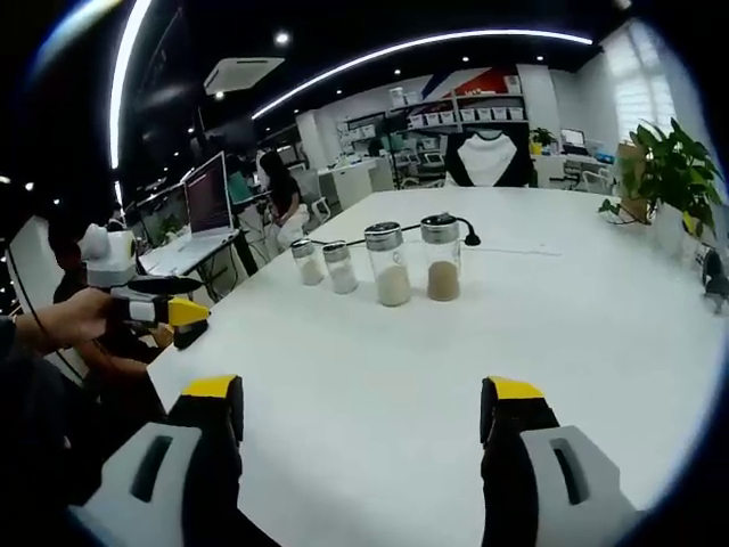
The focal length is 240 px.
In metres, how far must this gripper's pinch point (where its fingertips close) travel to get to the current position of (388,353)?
0.17

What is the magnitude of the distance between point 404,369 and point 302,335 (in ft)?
0.58

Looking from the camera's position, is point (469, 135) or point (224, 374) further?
point (469, 135)

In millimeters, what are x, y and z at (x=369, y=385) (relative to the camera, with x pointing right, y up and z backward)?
(10, -131, -257)

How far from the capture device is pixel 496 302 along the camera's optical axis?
1.047 ft

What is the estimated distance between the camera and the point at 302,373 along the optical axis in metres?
0.29

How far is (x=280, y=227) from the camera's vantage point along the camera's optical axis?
2061 mm

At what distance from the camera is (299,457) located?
18.7cm

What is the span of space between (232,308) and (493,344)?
51.5 cm

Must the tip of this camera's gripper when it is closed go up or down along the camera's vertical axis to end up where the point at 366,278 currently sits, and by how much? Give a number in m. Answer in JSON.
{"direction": "up", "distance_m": 0.045}

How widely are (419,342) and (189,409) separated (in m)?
0.28

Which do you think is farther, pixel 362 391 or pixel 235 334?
pixel 235 334

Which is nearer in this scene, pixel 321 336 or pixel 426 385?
pixel 426 385

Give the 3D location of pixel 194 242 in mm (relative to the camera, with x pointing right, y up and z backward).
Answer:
(-605, 112, -714)

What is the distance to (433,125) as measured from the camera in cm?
405.9

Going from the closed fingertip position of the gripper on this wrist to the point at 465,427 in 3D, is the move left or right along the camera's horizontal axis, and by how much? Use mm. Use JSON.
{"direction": "right", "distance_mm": 89}

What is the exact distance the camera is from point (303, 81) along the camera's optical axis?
329.9 cm

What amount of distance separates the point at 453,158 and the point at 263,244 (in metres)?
1.69

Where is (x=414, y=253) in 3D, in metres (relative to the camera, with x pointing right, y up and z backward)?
(0.116, 0.043, -0.516)

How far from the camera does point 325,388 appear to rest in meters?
0.27

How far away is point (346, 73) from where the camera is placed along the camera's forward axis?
11.835 feet

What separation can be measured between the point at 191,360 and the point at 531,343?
55.5 centimetres

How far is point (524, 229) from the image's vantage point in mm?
491

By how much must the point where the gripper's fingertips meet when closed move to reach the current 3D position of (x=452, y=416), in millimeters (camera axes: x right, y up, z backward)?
(80, -88, -68)

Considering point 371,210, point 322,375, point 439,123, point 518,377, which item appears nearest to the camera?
point 518,377

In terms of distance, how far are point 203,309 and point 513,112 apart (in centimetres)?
508.9

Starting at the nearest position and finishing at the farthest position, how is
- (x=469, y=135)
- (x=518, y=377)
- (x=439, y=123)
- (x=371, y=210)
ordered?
(x=518, y=377), (x=371, y=210), (x=469, y=135), (x=439, y=123)
